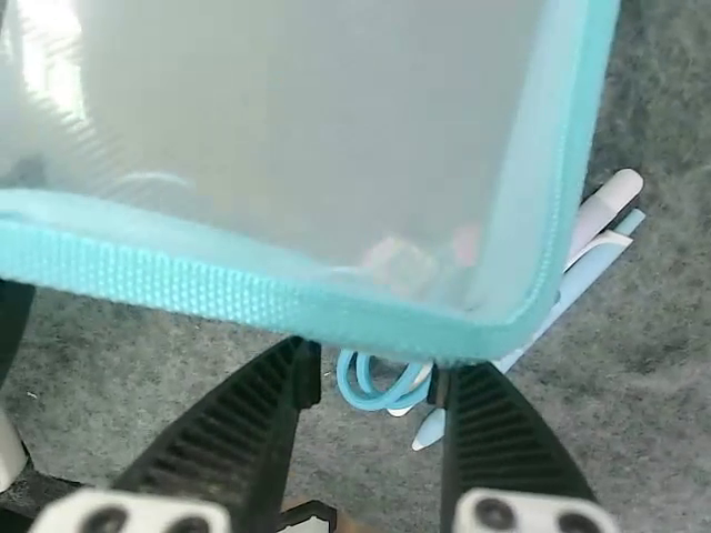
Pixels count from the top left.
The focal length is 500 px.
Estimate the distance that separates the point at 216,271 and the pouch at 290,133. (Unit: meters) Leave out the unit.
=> 0.107
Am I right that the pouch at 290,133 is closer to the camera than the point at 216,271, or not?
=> No
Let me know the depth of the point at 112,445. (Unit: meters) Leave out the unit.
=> 0.256
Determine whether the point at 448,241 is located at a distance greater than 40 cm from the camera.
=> No
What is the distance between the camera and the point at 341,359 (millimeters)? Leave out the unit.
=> 225
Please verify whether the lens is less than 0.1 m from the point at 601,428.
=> No
